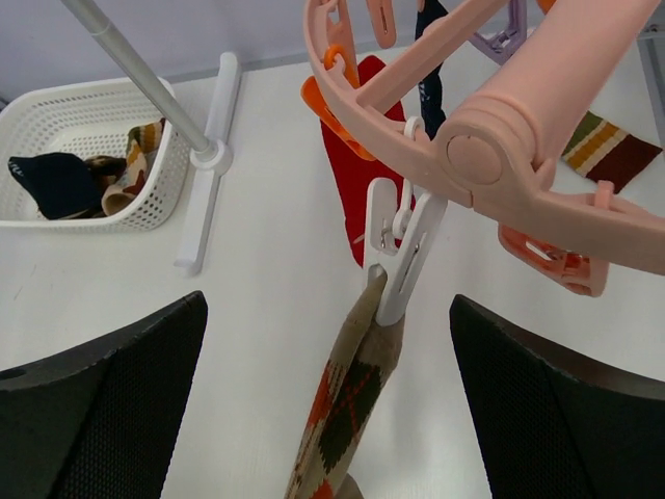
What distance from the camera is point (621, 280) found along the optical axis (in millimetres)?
426

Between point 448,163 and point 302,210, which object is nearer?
point 448,163

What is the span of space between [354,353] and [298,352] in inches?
14.16

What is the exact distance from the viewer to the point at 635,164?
0.454 meters

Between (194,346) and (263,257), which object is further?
(263,257)

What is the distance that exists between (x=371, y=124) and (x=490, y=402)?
8.9cm

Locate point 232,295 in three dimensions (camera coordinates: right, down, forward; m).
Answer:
(-0.134, 0.061, 0.536)

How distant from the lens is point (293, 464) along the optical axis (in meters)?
0.447

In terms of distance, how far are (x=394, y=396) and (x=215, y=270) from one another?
0.286 meters

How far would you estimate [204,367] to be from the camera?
51.2 centimetres

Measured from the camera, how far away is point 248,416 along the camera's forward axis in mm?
477

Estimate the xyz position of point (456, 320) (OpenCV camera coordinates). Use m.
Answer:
(0.042, 0.024, 0.139)

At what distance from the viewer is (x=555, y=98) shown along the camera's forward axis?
0.328 ft

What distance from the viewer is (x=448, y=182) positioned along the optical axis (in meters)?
0.113

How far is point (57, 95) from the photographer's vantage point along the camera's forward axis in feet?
2.149

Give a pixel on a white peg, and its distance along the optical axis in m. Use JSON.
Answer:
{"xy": [400, 260], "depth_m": 0.133}

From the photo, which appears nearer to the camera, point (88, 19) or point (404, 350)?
point (88, 19)

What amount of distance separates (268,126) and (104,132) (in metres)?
0.312
